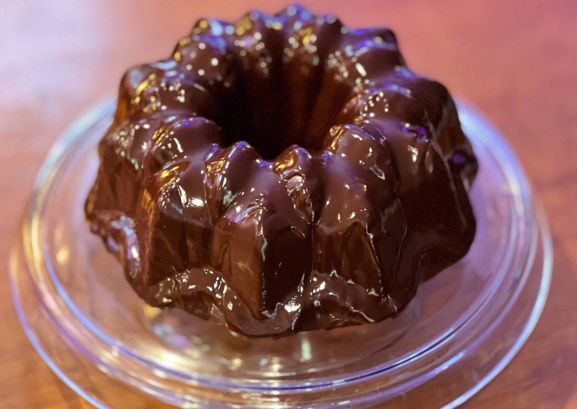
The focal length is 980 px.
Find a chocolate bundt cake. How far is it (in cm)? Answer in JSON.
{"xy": [284, 175], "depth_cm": 59.8}
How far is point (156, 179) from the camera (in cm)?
61.5
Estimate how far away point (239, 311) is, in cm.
60.1
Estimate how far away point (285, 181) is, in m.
0.596
